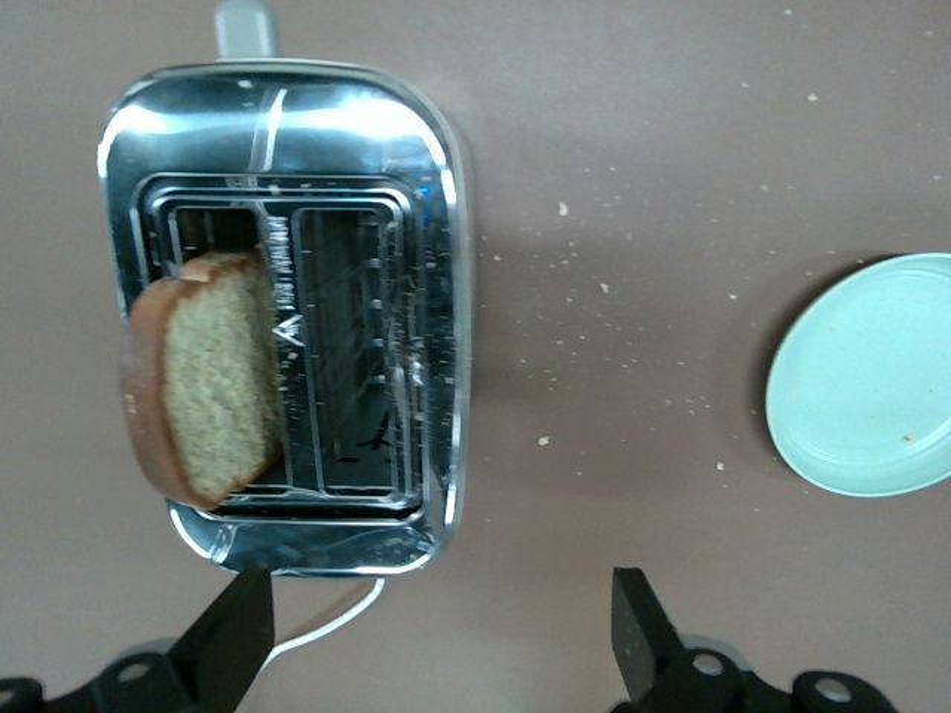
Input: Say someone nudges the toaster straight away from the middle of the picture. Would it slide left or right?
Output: Left.
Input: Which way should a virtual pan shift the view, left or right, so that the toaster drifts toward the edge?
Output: Right.
